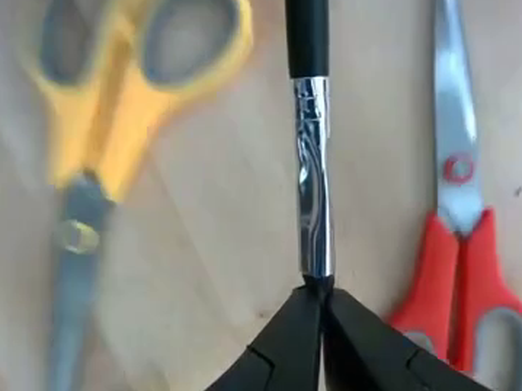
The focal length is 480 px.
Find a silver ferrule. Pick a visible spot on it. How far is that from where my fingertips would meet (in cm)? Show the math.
Where the fingertips would meet: at (329, 314), depth ≈ 10.9 cm
Silver ferrule: at (310, 86), depth ≈ 10.0 cm
Ahead = object depth - fingertip depth = 10.0 - 10.9 = -0.9 cm
Right of the fingertips ≈ -0.5 cm
Down from the fingertips ≈ -5.0 cm
Distance = sqrt(ahead^2 + right^2 + down^2) = sqrt((-0.9)^2 + (-0.5)^2 + (-5.0)^2) = 5.1 cm
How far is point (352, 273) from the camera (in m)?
0.181
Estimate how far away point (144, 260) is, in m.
0.178
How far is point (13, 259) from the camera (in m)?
0.177
